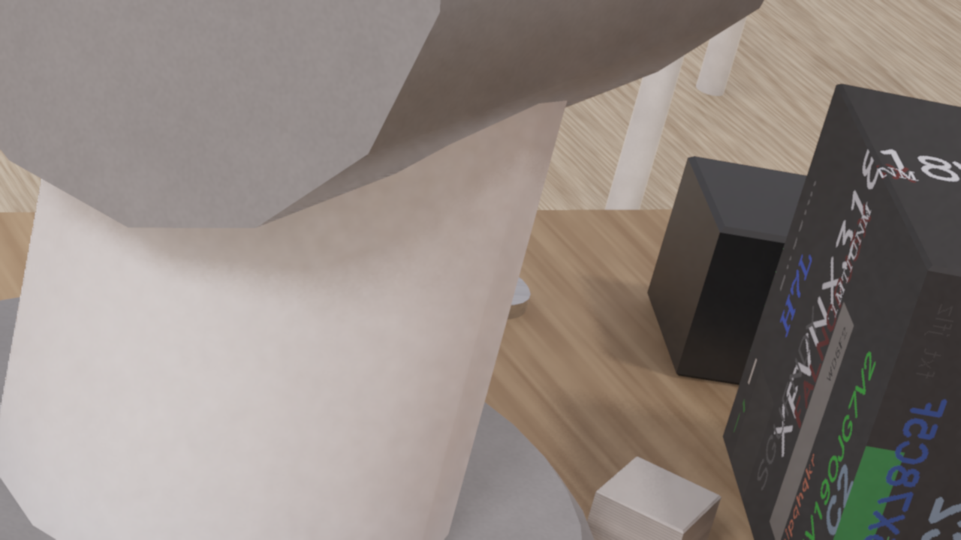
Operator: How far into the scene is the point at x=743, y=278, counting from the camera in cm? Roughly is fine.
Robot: 57 centimeters
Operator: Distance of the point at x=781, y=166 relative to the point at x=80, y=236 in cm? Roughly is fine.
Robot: 204 centimeters
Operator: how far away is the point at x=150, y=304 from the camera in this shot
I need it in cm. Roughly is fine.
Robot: 38 centimeters
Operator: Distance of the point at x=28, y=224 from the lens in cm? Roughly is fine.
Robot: 57 centimeters
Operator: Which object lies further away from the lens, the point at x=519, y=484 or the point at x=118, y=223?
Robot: the point at x=519, y=484
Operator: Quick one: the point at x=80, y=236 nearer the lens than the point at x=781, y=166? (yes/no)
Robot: yes
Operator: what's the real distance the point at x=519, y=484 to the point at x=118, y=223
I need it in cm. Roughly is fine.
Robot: 10 centimeters
